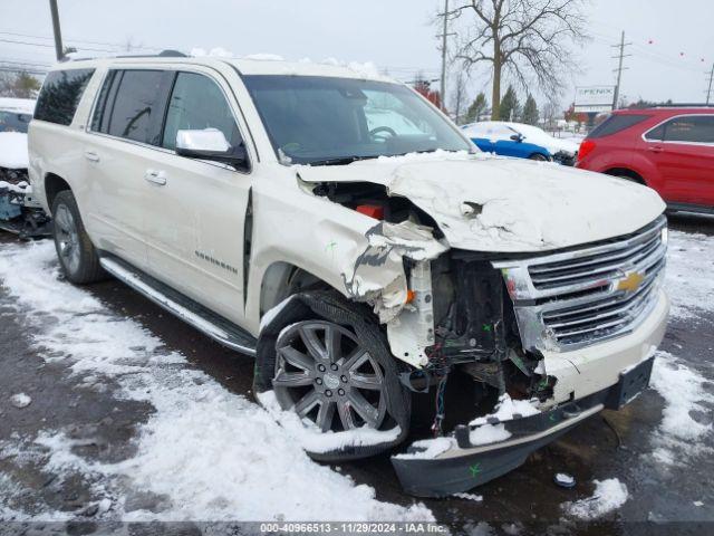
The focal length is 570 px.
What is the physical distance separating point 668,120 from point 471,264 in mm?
7748

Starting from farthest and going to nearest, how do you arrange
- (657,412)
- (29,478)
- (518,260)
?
(657,412)
(29,478)
(518,260)

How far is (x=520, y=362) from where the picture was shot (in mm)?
2352

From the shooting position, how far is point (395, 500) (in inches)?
106

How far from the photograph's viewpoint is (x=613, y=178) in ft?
10.8

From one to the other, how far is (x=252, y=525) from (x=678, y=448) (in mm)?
2304

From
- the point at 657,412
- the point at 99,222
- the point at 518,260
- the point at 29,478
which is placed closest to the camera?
the point at 518,260

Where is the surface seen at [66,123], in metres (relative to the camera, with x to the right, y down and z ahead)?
(-2.58, -1.28, 5.11)

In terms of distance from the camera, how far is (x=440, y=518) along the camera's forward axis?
258 centimetres

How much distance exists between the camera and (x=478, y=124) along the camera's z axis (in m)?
16.8

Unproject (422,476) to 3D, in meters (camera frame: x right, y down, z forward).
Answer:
(0.28, 0.89, 2.47)

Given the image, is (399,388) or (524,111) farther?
(524,111)

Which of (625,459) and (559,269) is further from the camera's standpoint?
(625,459)

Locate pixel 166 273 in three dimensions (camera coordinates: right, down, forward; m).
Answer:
(-1.32, 0.03, 4.00)

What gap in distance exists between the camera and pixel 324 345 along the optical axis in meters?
2.89

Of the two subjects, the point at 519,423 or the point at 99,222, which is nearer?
the point at 519,423

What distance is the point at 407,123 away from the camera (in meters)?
4.03

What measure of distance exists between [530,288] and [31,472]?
2.54m

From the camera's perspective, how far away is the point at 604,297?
249 cm

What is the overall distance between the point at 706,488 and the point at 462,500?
4.00ft

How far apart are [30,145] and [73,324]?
2.24m

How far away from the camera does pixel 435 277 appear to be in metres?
2.41

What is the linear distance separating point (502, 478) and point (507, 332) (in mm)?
957
